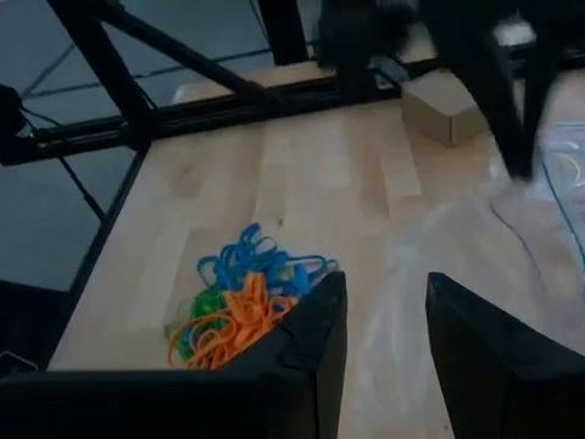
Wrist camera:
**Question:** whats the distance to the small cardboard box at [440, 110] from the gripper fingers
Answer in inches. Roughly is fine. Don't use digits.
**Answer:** eighteen inches

